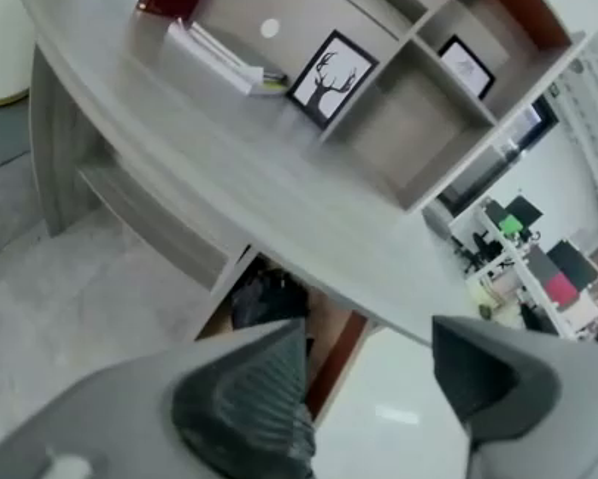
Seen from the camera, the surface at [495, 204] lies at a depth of 2326 mm.
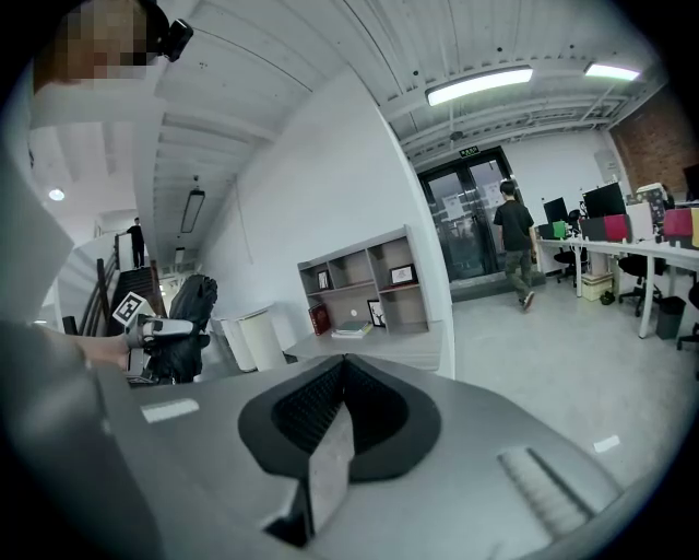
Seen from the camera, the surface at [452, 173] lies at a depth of 2646 mm.
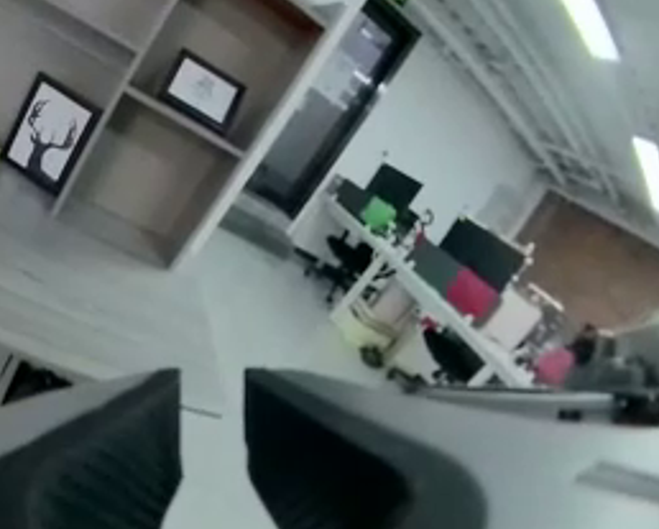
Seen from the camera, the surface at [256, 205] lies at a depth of 3734 mm.
